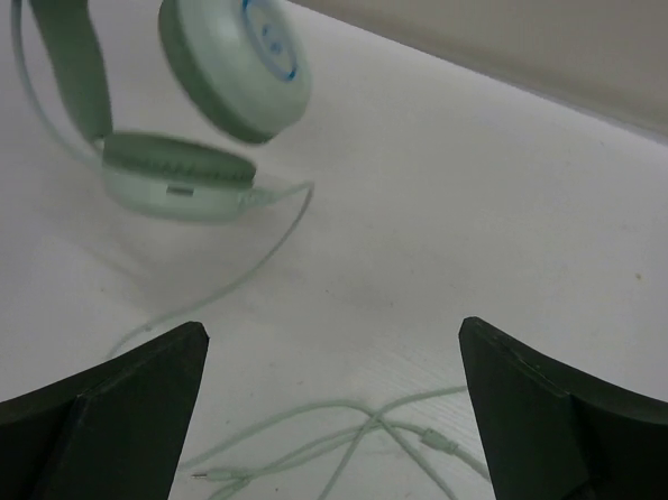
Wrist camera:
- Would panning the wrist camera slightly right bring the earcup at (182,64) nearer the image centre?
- No.
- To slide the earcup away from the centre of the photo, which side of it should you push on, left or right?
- Right.
